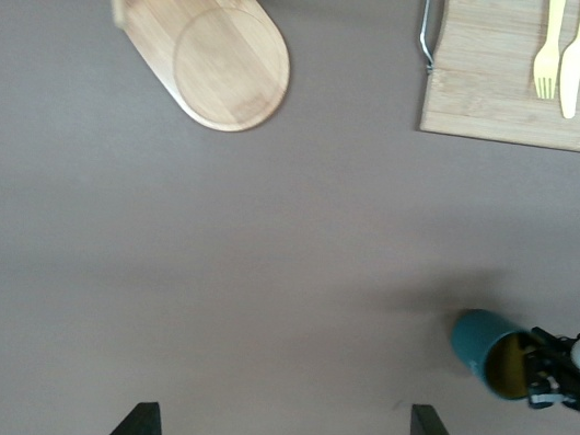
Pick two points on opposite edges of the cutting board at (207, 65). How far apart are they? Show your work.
True size ≈ 15.7 cm
Edges: (149, 65), (289, 65)
Size in pixels = 289 − 149 = 140 px
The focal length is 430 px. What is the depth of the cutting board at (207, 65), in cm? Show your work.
Depth = focal length × true size ÷ size in pixels = 430 × 15.7 ÷ 140 = 48.2 cm
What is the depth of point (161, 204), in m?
0.519
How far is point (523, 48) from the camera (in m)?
0.461
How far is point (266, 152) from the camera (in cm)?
50.4
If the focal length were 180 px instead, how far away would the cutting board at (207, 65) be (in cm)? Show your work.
Depth = focal length × true size ÷ size in pixels = 180 × 15.7 ÷ 140 = 20.2 cm
